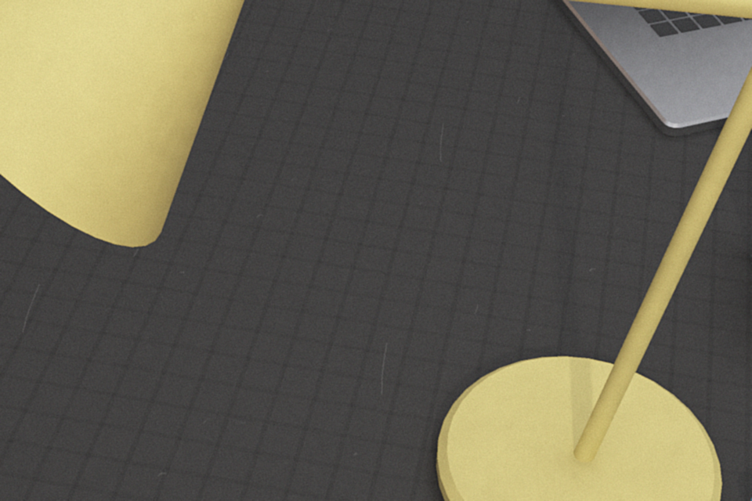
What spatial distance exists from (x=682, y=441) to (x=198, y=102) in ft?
1.371

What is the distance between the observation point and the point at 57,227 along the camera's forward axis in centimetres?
96.3

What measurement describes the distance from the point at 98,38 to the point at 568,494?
1.370ft

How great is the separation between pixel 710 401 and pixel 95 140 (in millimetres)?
498

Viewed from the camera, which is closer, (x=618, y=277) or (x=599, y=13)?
(x=618, y=277)

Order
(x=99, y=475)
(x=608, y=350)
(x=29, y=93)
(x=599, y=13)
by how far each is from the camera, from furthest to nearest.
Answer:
(x=599, y=13) → (x=608, y=350) → (x=99, y=475) → (x=29, y=93)

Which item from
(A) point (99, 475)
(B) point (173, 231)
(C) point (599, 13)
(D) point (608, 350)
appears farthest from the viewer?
(C) point (599, 13)

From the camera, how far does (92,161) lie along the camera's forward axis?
496mm

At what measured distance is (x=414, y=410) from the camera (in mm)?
861

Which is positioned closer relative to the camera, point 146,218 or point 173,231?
point 146,218

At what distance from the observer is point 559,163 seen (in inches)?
40.68

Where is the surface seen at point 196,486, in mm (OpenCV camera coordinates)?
(-99, 130, 814)

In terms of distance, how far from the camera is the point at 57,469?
2.686 feet

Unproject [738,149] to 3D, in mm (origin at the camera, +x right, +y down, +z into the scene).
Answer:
(168, -47, 683)

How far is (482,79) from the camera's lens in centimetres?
110.1

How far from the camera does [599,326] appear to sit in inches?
36.15

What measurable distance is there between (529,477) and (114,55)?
40.4 centimetres

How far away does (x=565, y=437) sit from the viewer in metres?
0.827

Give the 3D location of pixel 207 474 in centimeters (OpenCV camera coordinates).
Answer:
(-9.4, 12.5, 82.0)

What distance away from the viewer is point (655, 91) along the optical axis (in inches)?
42.48

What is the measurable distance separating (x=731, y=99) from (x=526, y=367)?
32.5 cm

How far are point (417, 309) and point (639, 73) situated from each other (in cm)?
29.6
